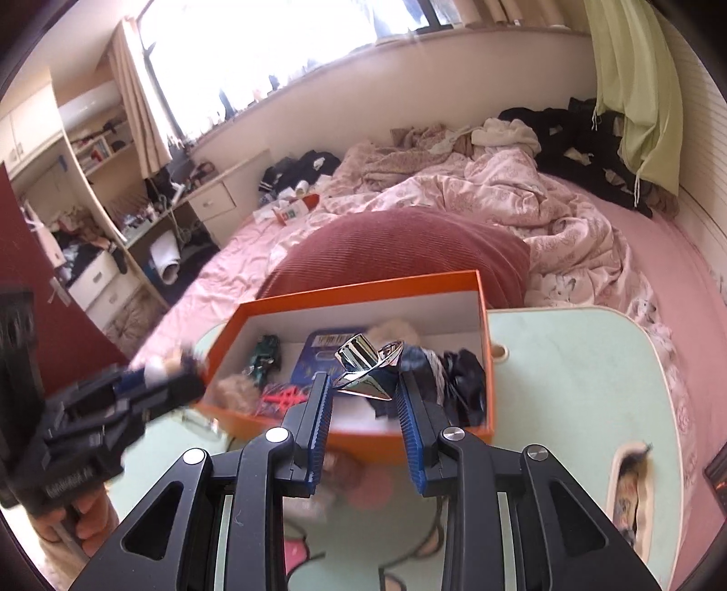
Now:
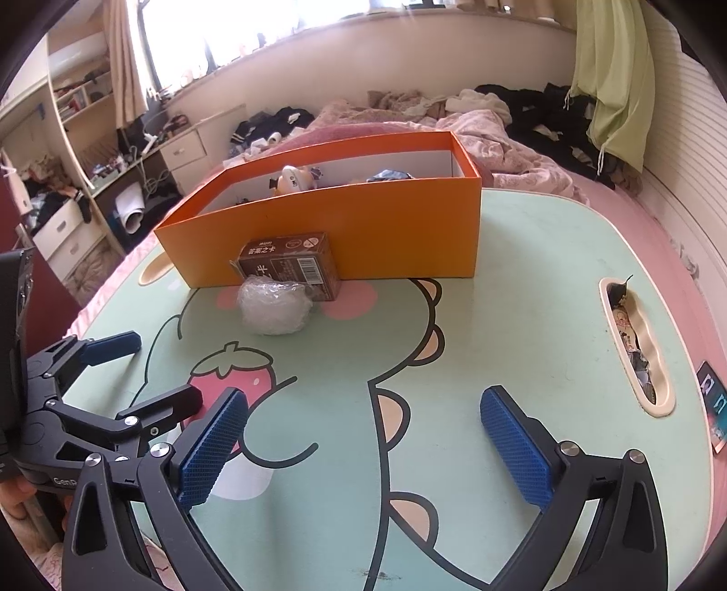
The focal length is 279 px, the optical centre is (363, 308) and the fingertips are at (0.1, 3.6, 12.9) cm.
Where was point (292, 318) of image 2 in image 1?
[320, 515]
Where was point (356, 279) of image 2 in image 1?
[377, 464]
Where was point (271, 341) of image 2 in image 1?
[304, 523]
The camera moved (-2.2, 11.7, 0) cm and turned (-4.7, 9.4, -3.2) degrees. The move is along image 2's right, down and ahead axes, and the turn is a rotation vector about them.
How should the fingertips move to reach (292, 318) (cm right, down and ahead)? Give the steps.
Same point in image 1: (320, 515)
Lens distortion: too large to triangulate
Depth ≈ 14.5 cm
Right of the camera = (x − centre x) × depth ÷ focal length = (292 − 363) × 14.5 ÷ 279 = -3.7 cm
Down from the camera = (y − centre y) × depth ÷ focal length = (318 − 308) × 14.5 ÷ 279 = 0.5 cm
From the fingertips = (right, down, depth) − fingertips = (-3.7, 0.5, 14.5) − (0.1, 3.6, 12.9) = (-3.8, -3.1, 1.6) cm
Between the fingers? no
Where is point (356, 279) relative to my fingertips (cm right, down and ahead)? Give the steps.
Same point in image 1: (377, 464)
Lens distortion: too large to triangulate
Depth ≈ 18.4 cm
Right of the camera = (x − centre x) × depth ÷ focal length = (356 − 363) × 18.4 ÷ 279 = -0.5 cm
Down from the camera = (y − centre y) × depth ÷ focal length = (279 − 308) × 18.4 ÷ 279 = -1.9 cm
From the fingertips = (right, down, depth) − fingertips = (-0.5, -1.9, 18.4) − (0.1, 3.6, 12.9) = (-0.6, -5.5, 5.5) cm
Between the fingers? no
